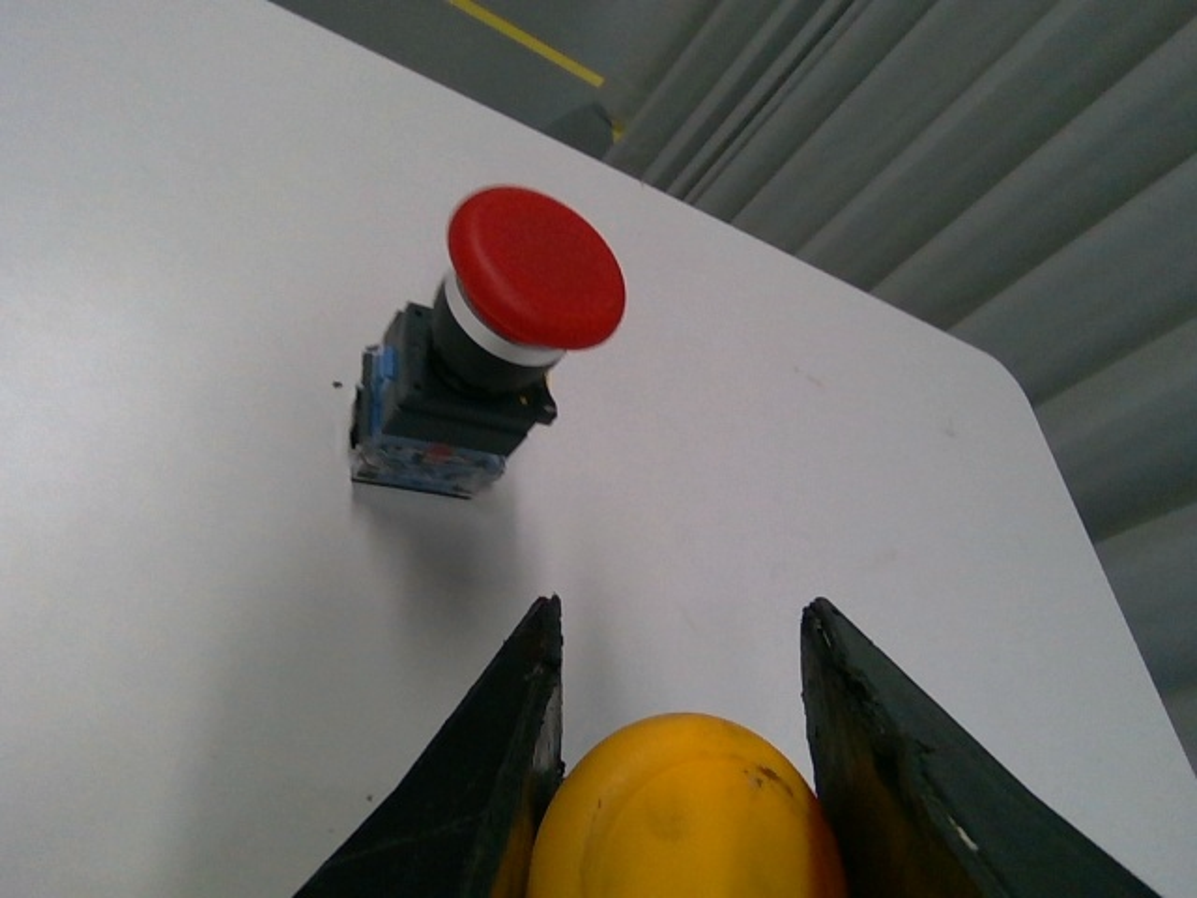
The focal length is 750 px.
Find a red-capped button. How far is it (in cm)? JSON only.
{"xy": [543, 279], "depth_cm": 13.9}
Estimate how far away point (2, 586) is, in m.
0.13
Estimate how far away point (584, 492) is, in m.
0.22
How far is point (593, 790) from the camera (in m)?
0.07
